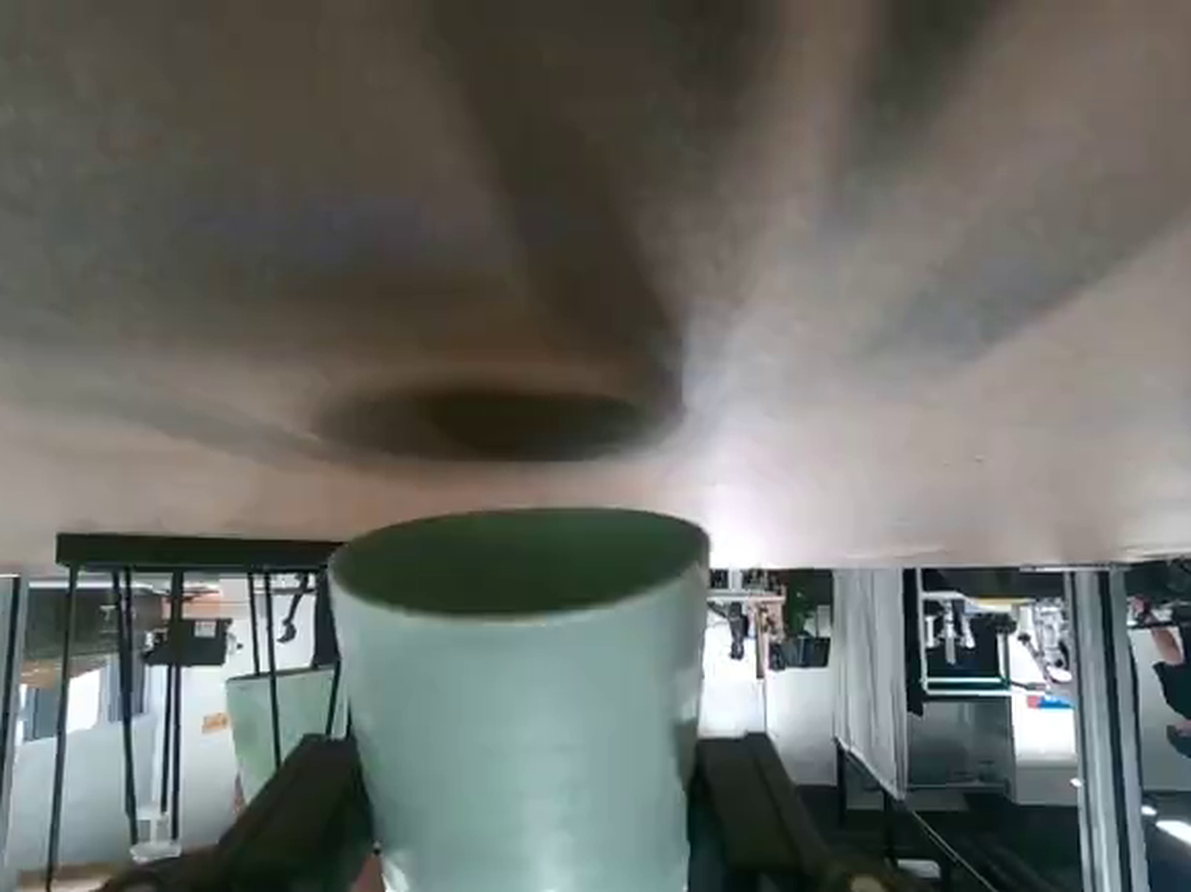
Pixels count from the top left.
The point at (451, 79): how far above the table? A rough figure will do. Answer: 0 millimeters
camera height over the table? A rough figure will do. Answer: 30 millimeters
